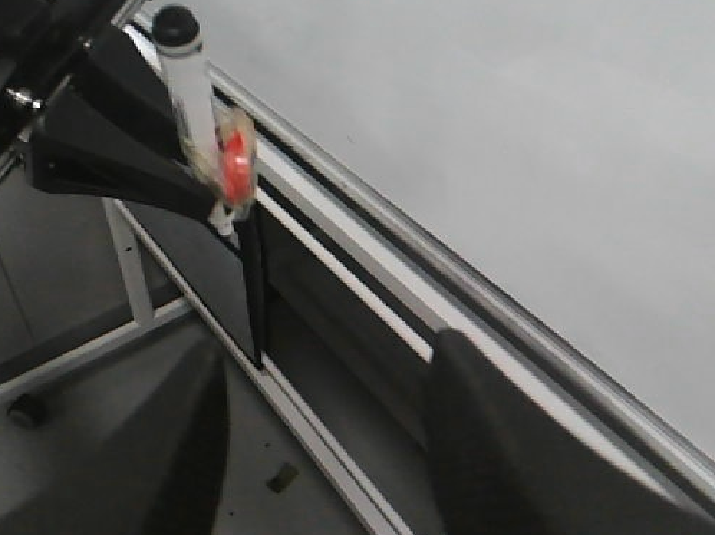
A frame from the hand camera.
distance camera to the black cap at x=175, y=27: 7 in
